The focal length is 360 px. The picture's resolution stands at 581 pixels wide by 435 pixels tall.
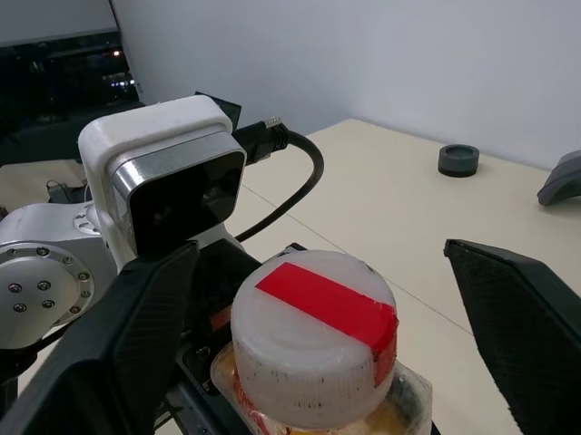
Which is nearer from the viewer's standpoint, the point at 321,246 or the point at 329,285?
the point at 329,285

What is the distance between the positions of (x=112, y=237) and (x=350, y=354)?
0.301 ft

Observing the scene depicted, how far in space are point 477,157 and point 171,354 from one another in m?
0.552

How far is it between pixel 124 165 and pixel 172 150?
0.014 metres

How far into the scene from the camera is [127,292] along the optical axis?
0.068 m

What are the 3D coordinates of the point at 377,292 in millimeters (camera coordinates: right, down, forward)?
(23, 19, 90)

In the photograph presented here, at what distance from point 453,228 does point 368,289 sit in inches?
15.55

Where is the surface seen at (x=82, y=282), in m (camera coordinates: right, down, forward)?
(-0.104, 0.034, 0.182)

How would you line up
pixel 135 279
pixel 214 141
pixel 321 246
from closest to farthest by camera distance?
pixel 135 279 < pixel 214 141 < pixel 321 246

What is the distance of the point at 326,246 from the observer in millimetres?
439

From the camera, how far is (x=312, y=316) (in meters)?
0.084

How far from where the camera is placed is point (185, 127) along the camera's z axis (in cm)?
10.9

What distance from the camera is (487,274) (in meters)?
0.082

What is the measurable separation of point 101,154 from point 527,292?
107mm

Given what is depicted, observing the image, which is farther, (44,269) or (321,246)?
(321,246)

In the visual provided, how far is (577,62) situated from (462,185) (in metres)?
0.199

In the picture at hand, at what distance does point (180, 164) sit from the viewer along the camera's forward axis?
0.103 meters

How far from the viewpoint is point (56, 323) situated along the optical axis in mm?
183

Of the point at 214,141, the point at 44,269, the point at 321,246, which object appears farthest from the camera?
the point at 321,246

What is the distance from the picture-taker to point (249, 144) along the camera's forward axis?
135mm

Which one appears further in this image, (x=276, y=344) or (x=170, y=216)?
(x=170, y=216)

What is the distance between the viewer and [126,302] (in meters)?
0.066

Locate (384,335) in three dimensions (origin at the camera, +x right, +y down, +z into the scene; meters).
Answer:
(0.022, 0.027, 0.080)
